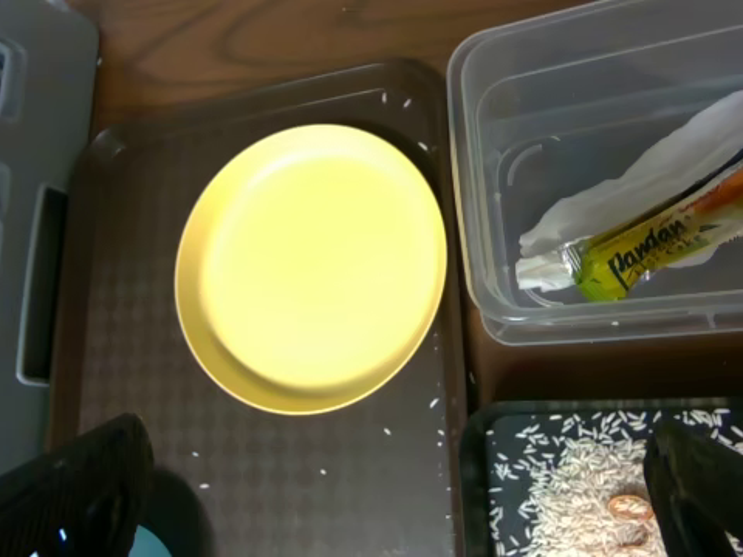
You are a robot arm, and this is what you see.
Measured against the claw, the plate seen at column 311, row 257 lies left.
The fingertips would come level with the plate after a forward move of 9 inches.
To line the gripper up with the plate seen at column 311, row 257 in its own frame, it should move 2 inches left and 2 inches down.
